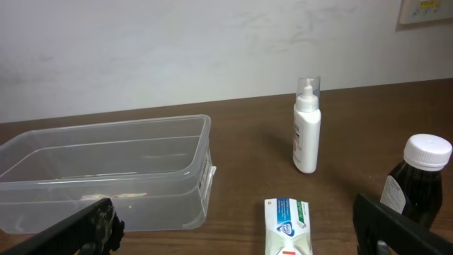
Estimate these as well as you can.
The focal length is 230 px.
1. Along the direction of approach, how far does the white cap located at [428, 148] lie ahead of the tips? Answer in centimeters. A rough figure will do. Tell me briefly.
About 10 cm.
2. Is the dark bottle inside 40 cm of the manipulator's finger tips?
yes
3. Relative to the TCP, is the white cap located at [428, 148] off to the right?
yes
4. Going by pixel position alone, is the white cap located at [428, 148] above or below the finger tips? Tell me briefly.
In the shot, the white cap located at [428, 148] is above the finger tips.
